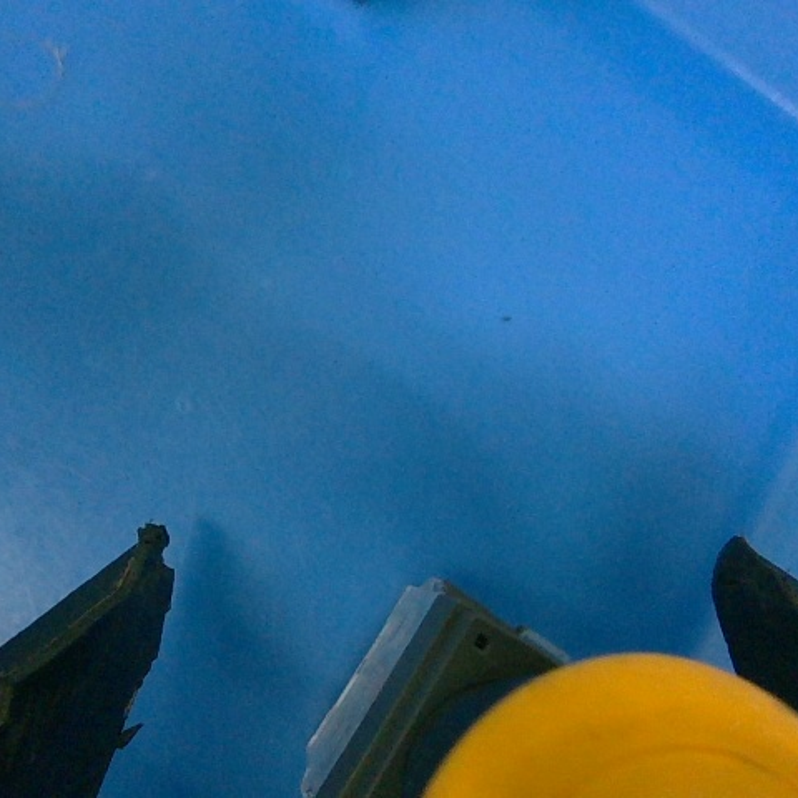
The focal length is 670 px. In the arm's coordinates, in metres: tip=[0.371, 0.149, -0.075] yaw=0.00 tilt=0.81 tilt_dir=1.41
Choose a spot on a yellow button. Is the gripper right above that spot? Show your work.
Yellow button: at (637, 732)
Spot straight below the gripper: (418, 567)
Offset right in the image ≈ 0.009 m
Offset up in the image ≈ -0.016 m
Image right, in the arm's axes = (cos(yaw), sin(yaw)) = (cos(0.00), sin(0.00)) = (1.000, 0.000)
Image up, in the arm's axes = (-sin(yaw), cos(yaw)) = (0.000, 1.000)
Move = offset right · image right + offset up · image up = 0.009 · (1.000, 0.000) + (-0.016) · (0.000, 1.000) = (0.009, -0.016) m
Target = tip + move = (0.371, 0.149) + (0.009, -0.016) = (0.380, 0.133) m
Distance to move = √(0.009² + (-0.016)²) = 0.018 m
Lined up (within 0.02 m)? 0.018 < 0.02, so yes
